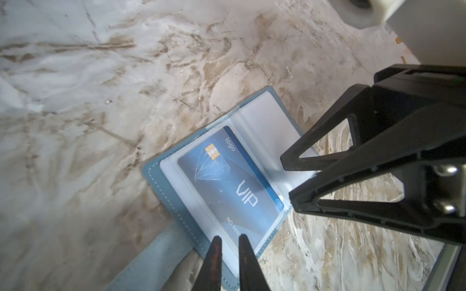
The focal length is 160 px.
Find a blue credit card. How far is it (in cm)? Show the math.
Position in the image: (230, 183)
Endpoints: (201, 142), (266, 233)
Apparent span = sqrt((266 - 201)^2 + (233 - 142)^2) = 112 px
Physical span ≈ 8.5 cm
Depth = focal length * physical span / apparent span = 160 * 8.5 / 112 = 12.1 cm
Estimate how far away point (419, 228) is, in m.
0.085
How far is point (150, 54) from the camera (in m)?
0.140
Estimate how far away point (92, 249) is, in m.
0.093
